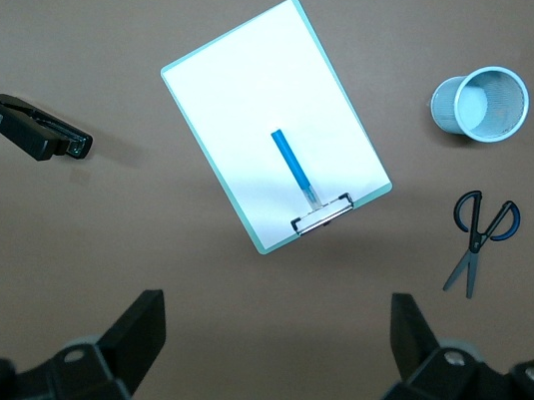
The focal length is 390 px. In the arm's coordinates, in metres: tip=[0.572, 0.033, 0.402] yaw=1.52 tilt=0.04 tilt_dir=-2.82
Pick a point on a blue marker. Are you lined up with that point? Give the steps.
Blue marker: pixel (311, 198)
Going straight down, the gripper lands at: (301, 183)
Offset right in the image ≈ 0.015 m
Offset up in the image ≈ -0.023 m
Image right, in the arm's axes = (cos(yaw), sin(yaw)) = (cos(1.52), sin(1.52)) = (0.051, 0.999)
Image up, in the arm's axes = (-sin(yaw), cos(yaw)) = (-0.999, 0.051)
Move = offset right × image right + offset up × image up = 0.015 × (0.051, 0.999) + (-0.023) × (-0.999, 0.051) = (0.024, 0.014) m
Goal = tip + move = (0.572, 0.033) + (0.024, 0.014) = (0.596, 0.047) m
Distance to move = √(0.024² + 0.014²) = 0.028 m
Lined up (within 0.02 m)? 0.028 ≥ 0.02, so no
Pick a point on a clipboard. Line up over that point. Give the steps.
Clipboard: pixel (263, 80)
Going straight down, the gripper lands at: (301, 183)
Offset right in the image ≈ -0.054 m
Offset up in the image ≈ 0.147 m
Image right, in the arm's axes = (cos(yaw), sin(yaw)) = (cos(1.52), sin(1.52)) = (0.051, 0.999)
Image up, in the arm's axes = (-sin(yaw), cos(yaw)) = (-0.999, 0.051)
Move = offset right × image right + offset up × image up = -0.054 × (0.051, 0.999) + 0.147 × (-0.999, 0.051) = (-0.150, -0.046) m
Goal = tip + move = (0.572, 0.033) + (-0.150, -0.046) = (0.422, -0.013) m
Distance to move = √((-0.150)² + (-0.046)²) = 0.157 m
Lined up already (within 0.02 m)? 0.157 ≥ 0.02, so no
